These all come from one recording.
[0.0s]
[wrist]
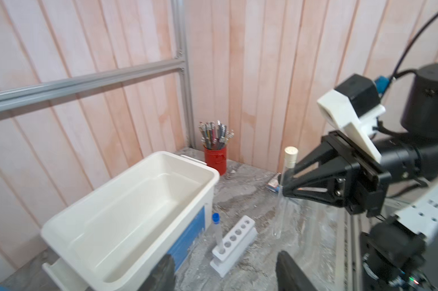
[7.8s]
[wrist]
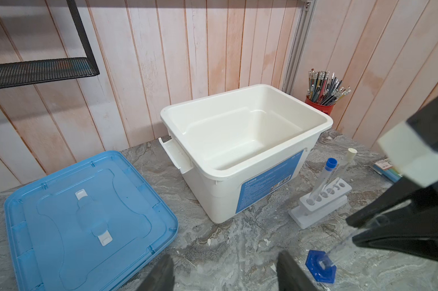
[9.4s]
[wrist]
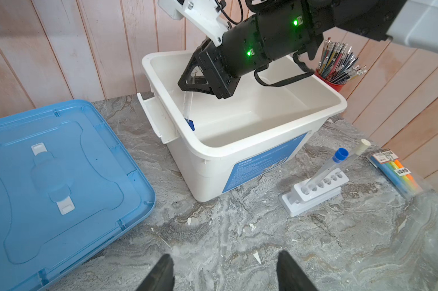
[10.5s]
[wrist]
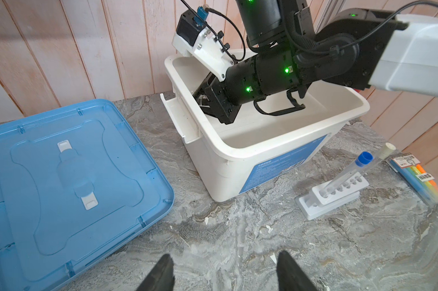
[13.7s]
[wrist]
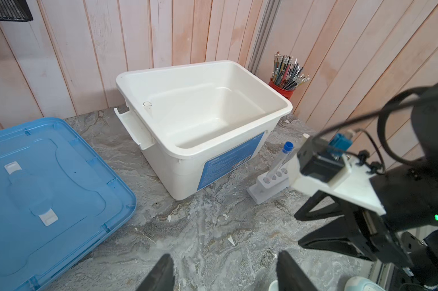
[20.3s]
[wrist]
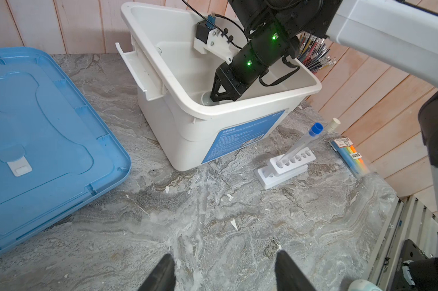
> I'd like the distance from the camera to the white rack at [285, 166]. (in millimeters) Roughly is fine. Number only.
406
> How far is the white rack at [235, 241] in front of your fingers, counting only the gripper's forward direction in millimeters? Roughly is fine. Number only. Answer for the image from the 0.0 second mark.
279
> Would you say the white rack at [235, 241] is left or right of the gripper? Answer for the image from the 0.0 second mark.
right
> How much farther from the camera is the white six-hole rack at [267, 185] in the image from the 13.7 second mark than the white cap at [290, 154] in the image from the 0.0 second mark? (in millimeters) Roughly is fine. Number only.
205
